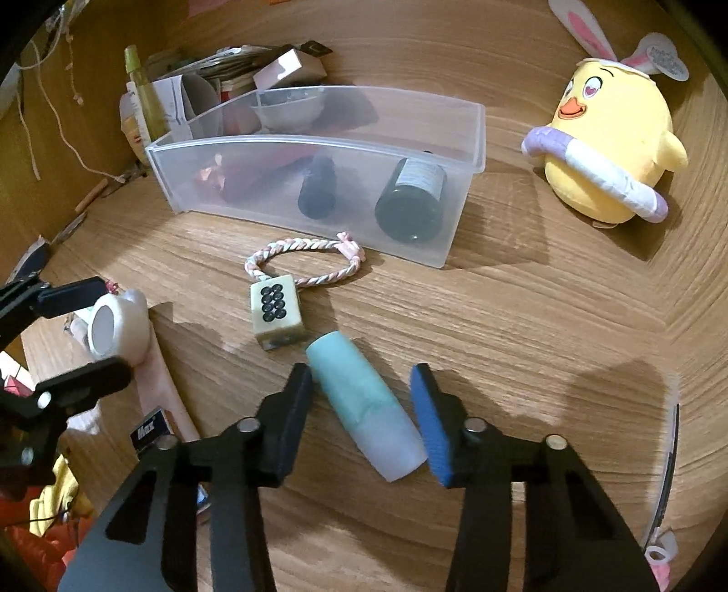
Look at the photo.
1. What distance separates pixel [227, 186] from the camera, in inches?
7
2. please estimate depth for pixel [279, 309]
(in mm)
135
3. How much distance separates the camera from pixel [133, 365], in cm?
11
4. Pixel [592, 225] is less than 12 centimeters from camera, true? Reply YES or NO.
NO
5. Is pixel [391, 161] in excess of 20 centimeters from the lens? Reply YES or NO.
NO
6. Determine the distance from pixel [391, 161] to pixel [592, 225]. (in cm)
24
